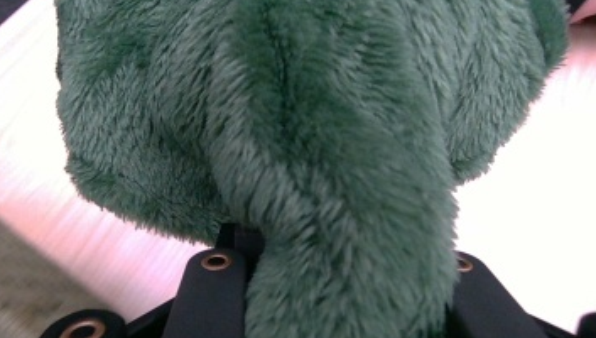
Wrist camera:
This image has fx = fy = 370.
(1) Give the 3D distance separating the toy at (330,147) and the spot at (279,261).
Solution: 2.3 cm
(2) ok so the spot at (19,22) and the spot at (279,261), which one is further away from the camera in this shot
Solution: the spot at (19,22)
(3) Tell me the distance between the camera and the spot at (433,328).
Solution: 6.5 cm
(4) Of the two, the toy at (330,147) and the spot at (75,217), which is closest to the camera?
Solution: the toy at (330,147)
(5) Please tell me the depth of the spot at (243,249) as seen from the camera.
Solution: 8.2 cm
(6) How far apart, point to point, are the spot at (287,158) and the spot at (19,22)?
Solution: 45.0 cm
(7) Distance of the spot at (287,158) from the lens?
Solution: 6.8 cm
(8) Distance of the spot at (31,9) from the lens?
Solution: 38.3 cm
